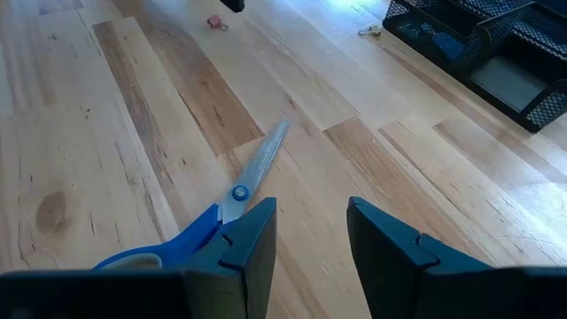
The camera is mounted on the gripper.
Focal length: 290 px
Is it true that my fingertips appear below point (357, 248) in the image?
no
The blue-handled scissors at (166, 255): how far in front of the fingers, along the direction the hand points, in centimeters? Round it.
roughly 4 centimeters
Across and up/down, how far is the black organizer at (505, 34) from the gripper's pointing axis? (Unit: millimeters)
right: 230 millimeters, up: 75 millimeters
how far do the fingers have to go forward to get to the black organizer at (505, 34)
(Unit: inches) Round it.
roughly 10 inches
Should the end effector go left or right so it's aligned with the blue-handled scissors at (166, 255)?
left
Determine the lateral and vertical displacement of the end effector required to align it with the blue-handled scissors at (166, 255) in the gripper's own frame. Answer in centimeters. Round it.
left: 8 centimeters, down: 6 centimeters
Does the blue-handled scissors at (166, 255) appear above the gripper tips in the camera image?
no
